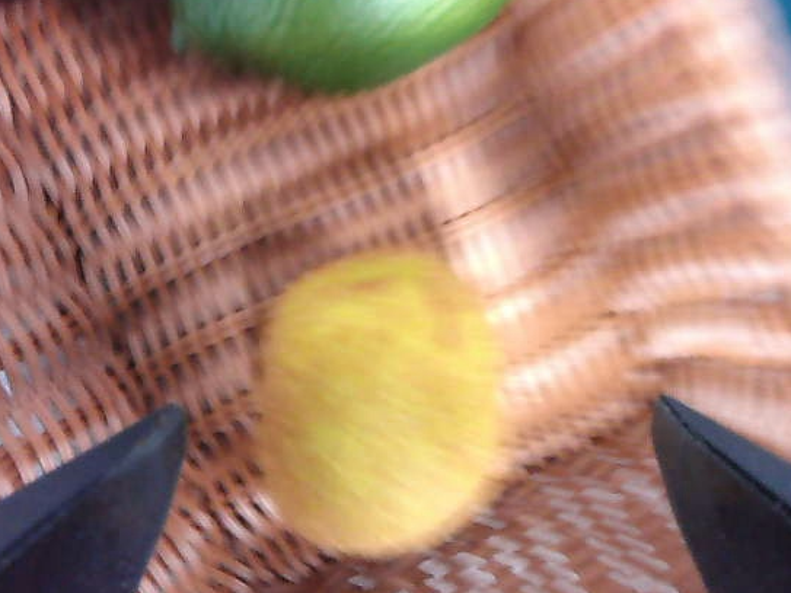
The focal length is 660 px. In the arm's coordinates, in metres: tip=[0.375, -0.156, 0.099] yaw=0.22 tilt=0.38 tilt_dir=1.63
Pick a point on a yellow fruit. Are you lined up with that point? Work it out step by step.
Yellow fruit: at (378, 404)
Where the gripper would land: (422, 405)
Error right in the image ≈ -0.009 m
Error up in the image ≈ 0.000 m
Image right, in the arm's axes = (cos(yaw), sin(yaw)) = (cos(0.22), sin(0.22)) = (0.976, 0.218)
Image up, in the arm's axes = (-sin(yaw), cos(yaw)) = (-0.218, 0.976)
Move = error right · image right + error up · image up = -0.009 · (0.976, 0.218) + 0.000 · (-0.218, 0.976) = (-0.009, -0.002) m
Target = tip + move = (0.375, -0.156) + (-0.009, -0.002) = (0.366, -0.158) m
Distance to move = √((-0.009)² + (-0.002)²) = 0.009 m
Lined up (within 0.02 m)? 0.009 < 0.02, so yes
